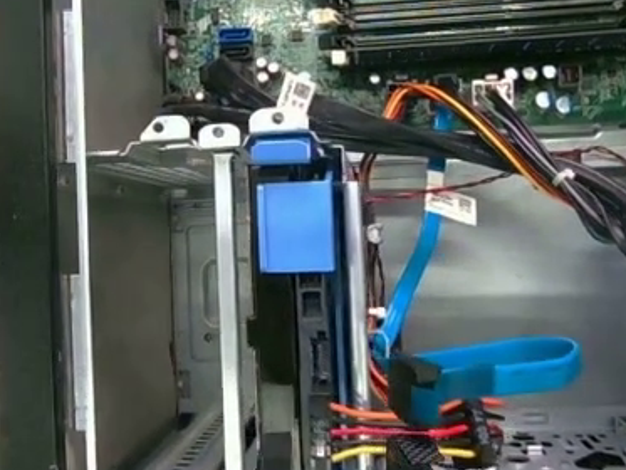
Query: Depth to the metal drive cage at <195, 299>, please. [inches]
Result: Approximately 13.9 inches.
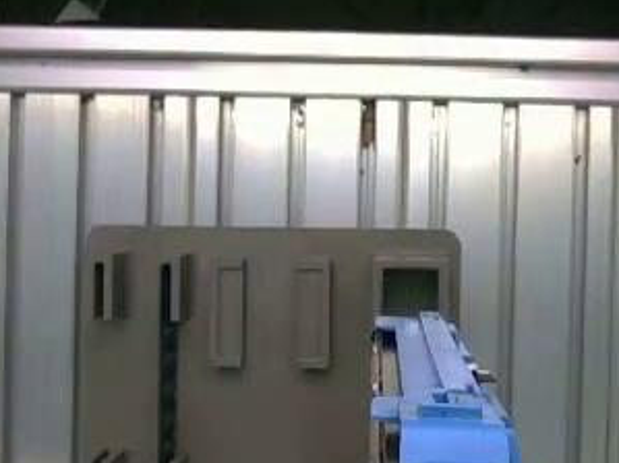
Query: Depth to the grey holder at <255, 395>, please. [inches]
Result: Approximately 18.2 inches.
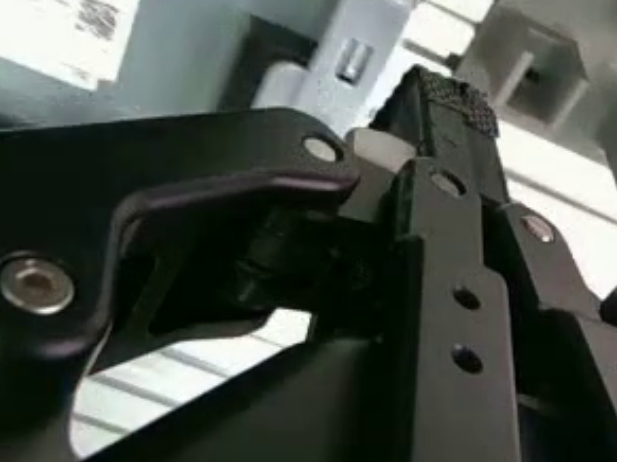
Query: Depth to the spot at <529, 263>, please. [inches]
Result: Approximately 4.4 inches.
